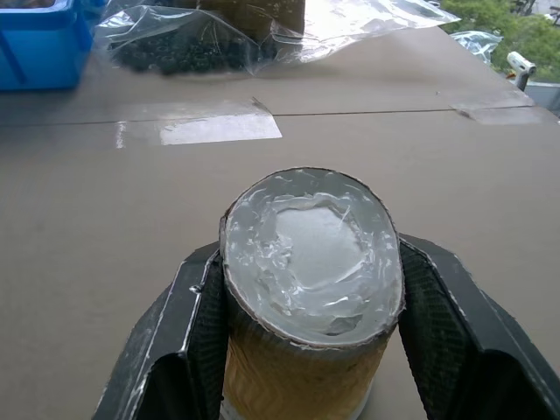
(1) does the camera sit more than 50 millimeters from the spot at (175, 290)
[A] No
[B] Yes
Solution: [B]
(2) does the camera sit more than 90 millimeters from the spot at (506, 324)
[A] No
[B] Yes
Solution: [A]
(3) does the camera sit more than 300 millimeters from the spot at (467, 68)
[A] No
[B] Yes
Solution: [B]
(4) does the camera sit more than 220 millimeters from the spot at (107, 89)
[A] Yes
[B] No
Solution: [A]
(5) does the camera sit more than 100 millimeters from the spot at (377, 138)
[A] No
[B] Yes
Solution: [B]
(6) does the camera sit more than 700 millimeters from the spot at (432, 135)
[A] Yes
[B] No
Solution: [B]
